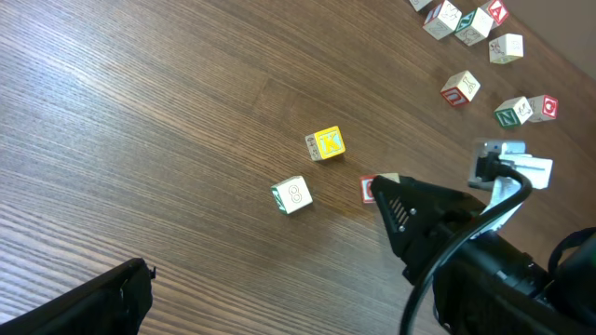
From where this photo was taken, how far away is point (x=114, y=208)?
28.5cm from the camera.
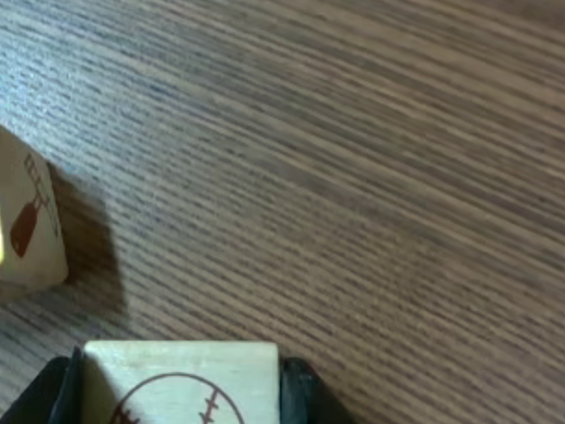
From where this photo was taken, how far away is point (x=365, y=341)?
12.1cm from the camera.
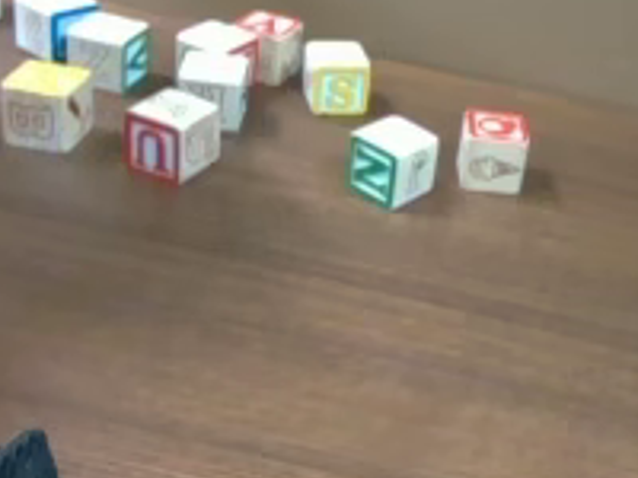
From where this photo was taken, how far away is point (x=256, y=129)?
53.5cm from the camera.
